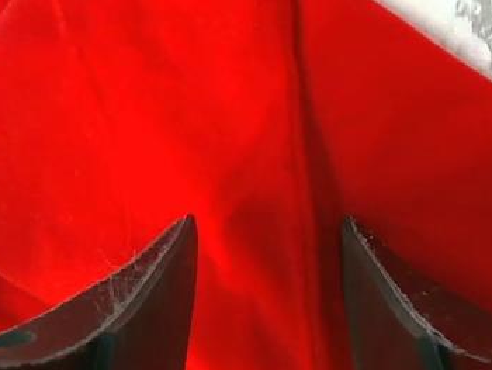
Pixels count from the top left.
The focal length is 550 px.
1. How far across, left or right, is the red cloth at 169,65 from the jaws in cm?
3.0 to the left
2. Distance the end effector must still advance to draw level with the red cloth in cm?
5.0
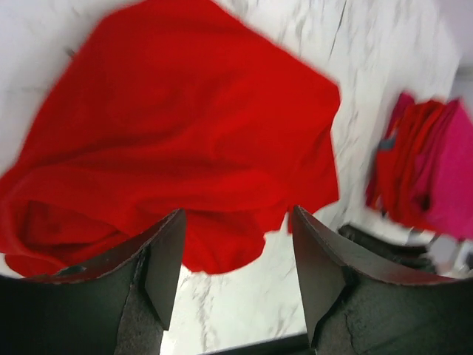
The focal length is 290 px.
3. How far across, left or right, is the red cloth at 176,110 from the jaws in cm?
5.1 to the left
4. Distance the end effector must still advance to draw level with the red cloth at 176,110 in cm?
11.4
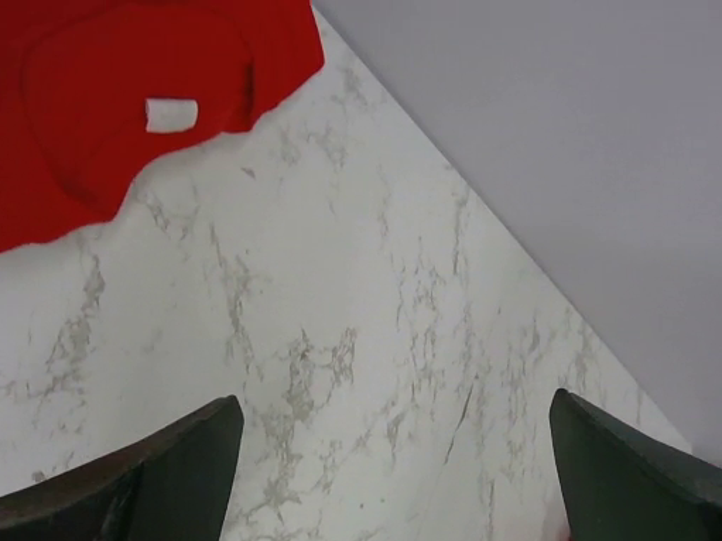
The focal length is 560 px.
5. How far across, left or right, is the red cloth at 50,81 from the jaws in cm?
15.7 to the left
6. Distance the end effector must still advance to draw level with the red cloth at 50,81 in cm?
17.0
